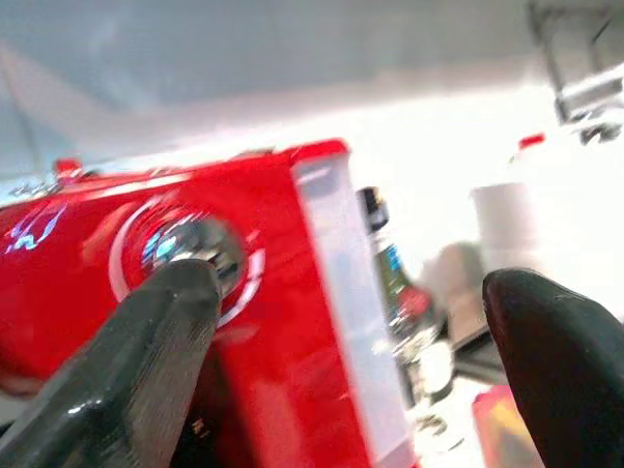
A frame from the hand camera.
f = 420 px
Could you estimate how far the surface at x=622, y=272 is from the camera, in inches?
I'd say 15.1 in.
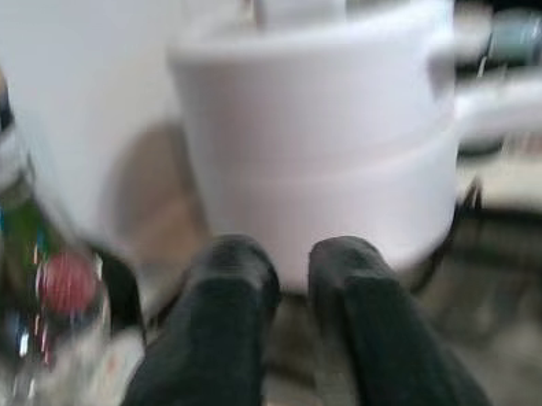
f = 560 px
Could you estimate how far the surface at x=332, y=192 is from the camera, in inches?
I'd say 13.1 in.
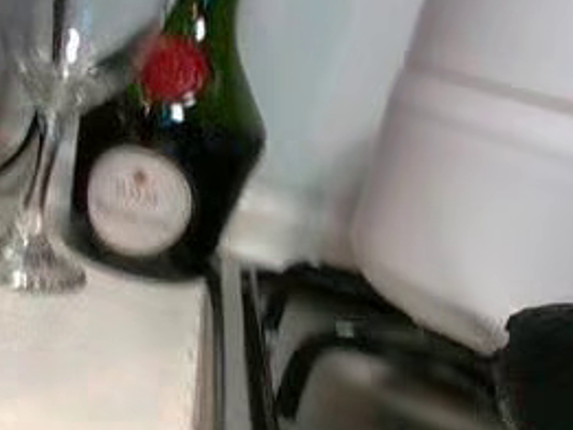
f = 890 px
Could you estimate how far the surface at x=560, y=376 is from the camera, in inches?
I'd say 3.7 in.
